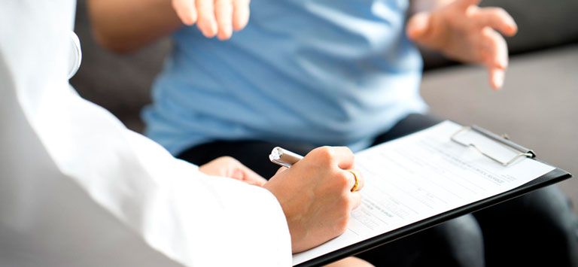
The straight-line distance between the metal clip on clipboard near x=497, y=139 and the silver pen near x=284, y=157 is 26.7cm.
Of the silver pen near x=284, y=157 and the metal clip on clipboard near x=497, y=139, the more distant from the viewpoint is the metal clip on clipboard.
